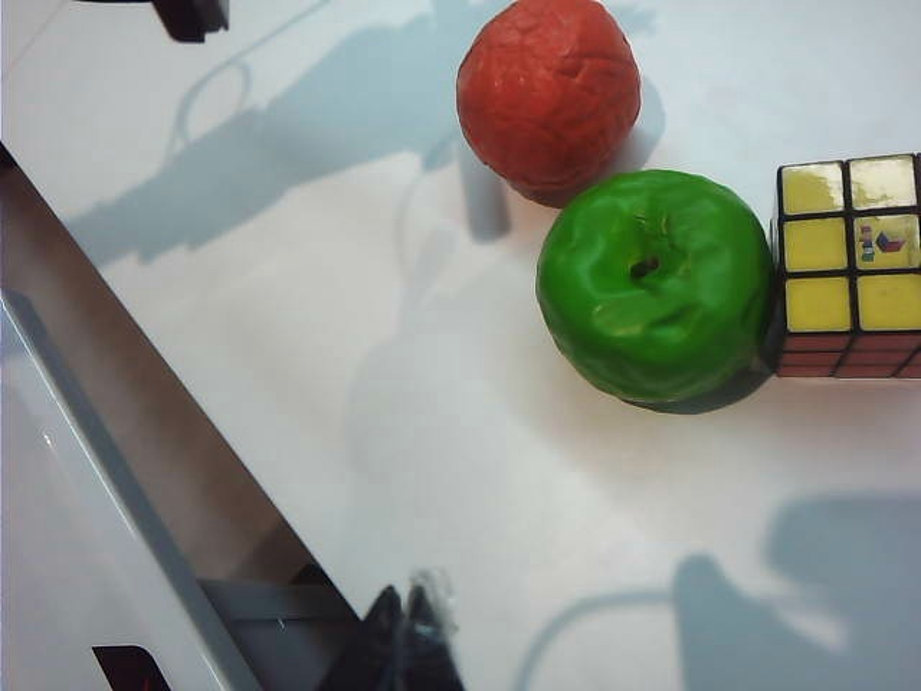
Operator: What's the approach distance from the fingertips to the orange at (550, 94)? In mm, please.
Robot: 188 mm.
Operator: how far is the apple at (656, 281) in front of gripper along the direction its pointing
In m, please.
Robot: 0.121 m.
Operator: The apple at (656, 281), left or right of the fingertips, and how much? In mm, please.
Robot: 64 mm right.
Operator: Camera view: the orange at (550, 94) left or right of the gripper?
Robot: Right.
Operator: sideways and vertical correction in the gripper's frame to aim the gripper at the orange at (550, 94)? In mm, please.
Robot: 35 mm right, 34 mm up.
